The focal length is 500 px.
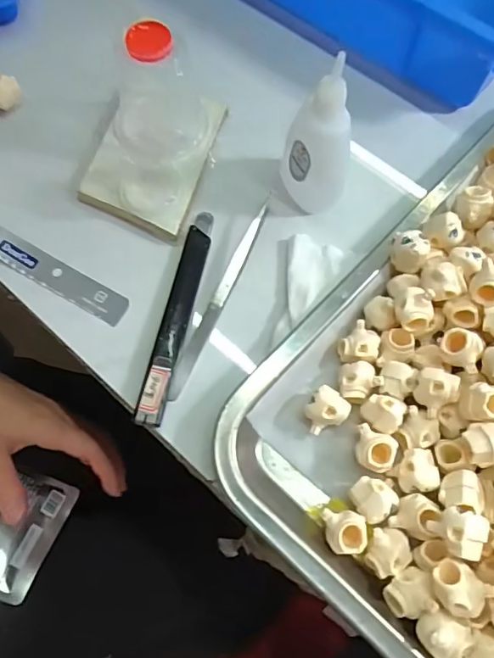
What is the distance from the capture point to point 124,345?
284 millimetres

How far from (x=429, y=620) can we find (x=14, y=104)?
37.6cm

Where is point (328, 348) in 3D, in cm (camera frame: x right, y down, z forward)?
(4.5, 1.1, 27.8)

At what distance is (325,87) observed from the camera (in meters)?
0.26

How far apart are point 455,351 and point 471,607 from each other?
0.11m

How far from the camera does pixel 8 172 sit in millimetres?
319

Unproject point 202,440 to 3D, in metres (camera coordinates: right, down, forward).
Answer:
(-0.023, 0.058, 0.264)

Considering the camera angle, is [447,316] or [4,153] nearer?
[447,316]

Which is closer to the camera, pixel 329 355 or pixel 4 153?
pixel 329 355

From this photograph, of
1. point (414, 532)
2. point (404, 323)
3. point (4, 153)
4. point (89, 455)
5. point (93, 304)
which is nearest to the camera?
point (414, 532)

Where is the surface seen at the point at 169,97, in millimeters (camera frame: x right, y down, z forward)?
(-52, -157, 341)

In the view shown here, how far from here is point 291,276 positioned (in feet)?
0.98

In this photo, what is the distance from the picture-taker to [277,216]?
0.32 meters

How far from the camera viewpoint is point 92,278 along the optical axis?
0.973ft

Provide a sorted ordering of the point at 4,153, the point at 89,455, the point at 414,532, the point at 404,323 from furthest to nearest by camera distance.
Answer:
the point at 89,455 > the point at 4,153 > the point at 404,323 > the point at 414,532

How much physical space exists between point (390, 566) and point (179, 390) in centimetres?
13.4

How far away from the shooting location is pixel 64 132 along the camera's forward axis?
0.33 m

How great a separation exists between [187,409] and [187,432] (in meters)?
0.01

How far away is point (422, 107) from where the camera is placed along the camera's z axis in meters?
0.35

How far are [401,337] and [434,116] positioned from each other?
0.577 ft

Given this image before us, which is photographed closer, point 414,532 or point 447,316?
point 414,532

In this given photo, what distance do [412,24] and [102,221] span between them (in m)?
0.23

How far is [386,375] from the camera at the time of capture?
0.870 ft
